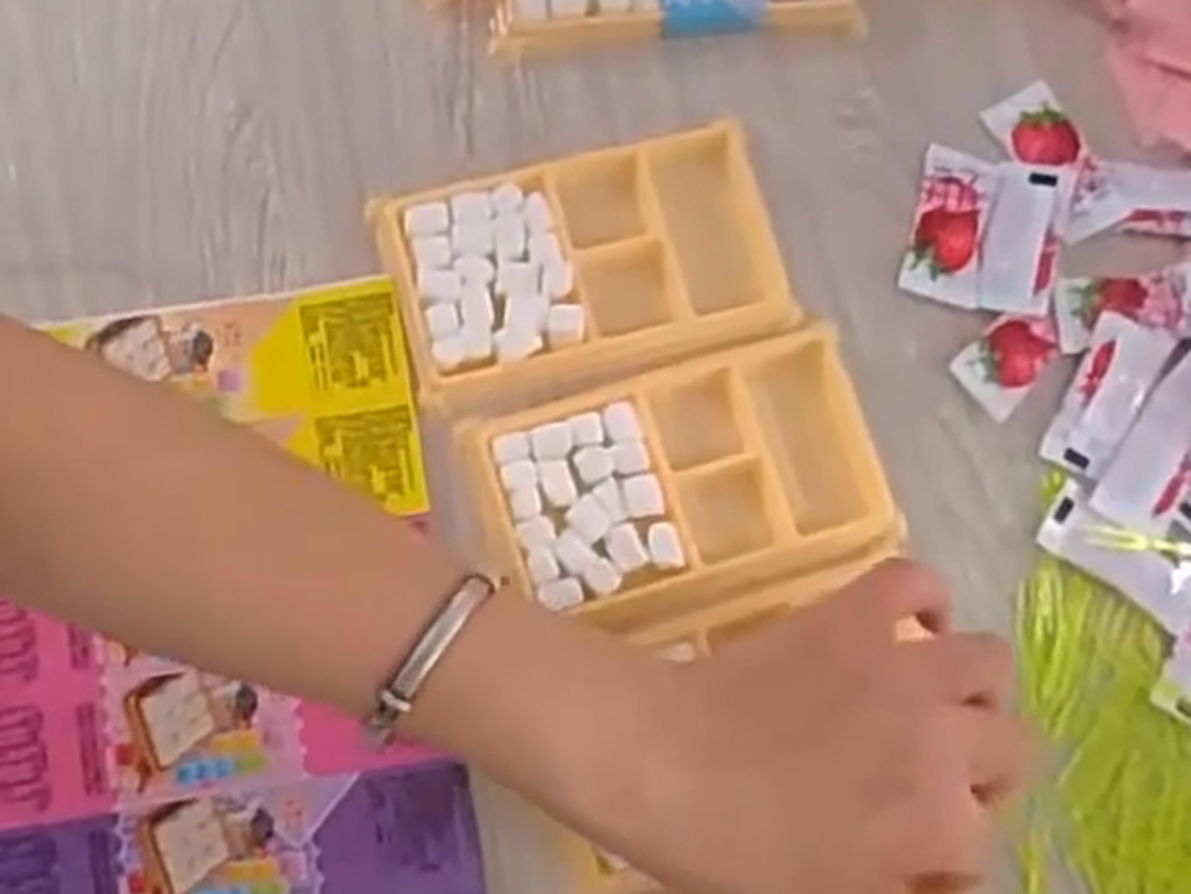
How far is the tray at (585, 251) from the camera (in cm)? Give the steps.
Edge pixels: (400, 319), (772, 227)
Real size ≈ 13.1 cm
Size in the image = sqrt((772 - 400)^2 + (319 - 227)^2) = 383 px
Focal length ≈ 1330 px
Depth = focal length * real size / size in the image = 1330 * 13.1 / 383 = 45.5 cm
